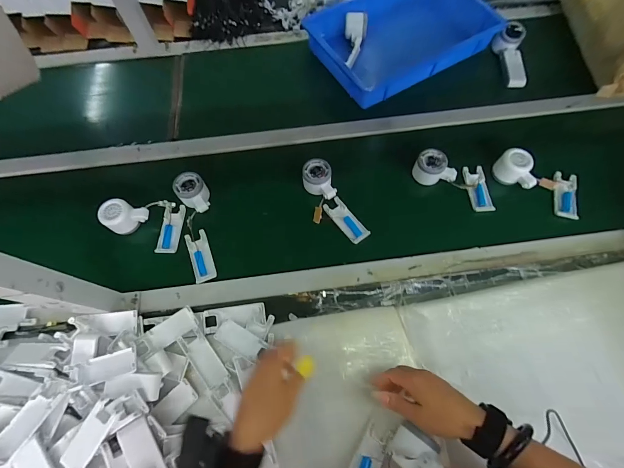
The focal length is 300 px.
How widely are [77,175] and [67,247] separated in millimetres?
248

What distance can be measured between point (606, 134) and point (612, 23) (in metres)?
0.294

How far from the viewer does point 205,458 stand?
30.0 cm

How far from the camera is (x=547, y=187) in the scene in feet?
2.048

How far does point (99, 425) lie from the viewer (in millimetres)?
424

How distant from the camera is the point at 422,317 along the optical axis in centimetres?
52.8

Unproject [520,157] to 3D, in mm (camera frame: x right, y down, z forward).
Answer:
(411, -151, 598)

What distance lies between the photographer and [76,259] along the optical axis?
3.370 ft

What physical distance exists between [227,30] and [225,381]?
0.878 meters

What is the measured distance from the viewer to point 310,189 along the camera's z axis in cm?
63.6

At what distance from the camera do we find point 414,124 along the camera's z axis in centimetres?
71.2

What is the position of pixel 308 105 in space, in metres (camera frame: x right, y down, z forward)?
(-0.008, -0.338, 0.800)

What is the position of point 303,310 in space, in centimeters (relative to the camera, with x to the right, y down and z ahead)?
(-1.6, 13.8, 54.9)

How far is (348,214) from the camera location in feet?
2.025

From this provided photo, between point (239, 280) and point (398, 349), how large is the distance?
1.040ft

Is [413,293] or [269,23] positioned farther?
[269,23]

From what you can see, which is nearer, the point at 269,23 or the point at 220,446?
the point at 220,446

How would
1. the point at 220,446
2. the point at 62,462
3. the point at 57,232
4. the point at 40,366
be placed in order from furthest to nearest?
1. the point at 57,232
2. the point at 40,366
3. the point at 62,462
4. the point at 220,446

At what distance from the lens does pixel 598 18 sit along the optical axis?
2.344 feet

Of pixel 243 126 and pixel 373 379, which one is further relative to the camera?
pixel 243 126

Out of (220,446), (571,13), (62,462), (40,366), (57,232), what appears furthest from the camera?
(57,232)

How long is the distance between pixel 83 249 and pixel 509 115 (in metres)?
1.317

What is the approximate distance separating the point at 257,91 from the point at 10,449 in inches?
32.65
